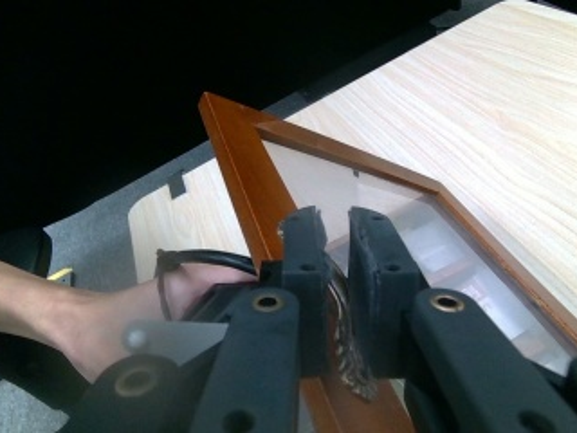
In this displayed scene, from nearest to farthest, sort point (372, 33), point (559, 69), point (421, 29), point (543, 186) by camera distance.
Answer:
1. point (543, 186)
2. point (559, 69)
3. point (372, 33)
4. point (421, 29)

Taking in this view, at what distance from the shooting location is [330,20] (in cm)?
102.9

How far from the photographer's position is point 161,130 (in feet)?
3.246

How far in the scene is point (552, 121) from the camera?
374 mm

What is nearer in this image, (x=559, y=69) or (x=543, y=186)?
(x=543, y=186)

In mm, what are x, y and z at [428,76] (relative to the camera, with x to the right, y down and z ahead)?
(175, -174, 482)

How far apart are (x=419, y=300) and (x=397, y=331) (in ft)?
0.041

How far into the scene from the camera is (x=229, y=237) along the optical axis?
0.422 metres

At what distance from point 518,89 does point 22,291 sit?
484mm

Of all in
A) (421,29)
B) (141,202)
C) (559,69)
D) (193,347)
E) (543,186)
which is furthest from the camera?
(421,29)

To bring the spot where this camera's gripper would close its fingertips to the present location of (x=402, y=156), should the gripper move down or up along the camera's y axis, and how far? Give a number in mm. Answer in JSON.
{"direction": "up", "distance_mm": 70}

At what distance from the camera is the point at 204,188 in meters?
0.489

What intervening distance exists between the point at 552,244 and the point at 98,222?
5.758 ft

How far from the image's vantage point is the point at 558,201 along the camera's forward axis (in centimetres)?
32.0

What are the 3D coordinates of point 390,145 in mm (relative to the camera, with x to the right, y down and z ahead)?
(112, -78, 428)

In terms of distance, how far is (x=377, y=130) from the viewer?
0.451 meters

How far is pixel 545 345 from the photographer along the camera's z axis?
0.219 m

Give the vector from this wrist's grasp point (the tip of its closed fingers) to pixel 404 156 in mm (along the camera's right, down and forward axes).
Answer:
(111, -70, 298)

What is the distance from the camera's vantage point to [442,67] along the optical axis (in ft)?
1.589

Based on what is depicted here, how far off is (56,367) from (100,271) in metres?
1.149

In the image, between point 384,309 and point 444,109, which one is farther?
point 444,109

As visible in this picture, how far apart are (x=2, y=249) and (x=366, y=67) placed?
1.054 meters

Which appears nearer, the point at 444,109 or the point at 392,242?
the point at 392,242

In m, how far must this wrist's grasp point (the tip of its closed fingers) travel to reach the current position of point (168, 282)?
0.136

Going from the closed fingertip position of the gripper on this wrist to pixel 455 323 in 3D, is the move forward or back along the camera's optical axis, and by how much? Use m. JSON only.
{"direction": "back", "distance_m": 0.047}

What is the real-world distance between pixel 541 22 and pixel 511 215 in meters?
0.310

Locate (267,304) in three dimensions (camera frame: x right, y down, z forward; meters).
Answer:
(-0.004, 0.017, 0.075)
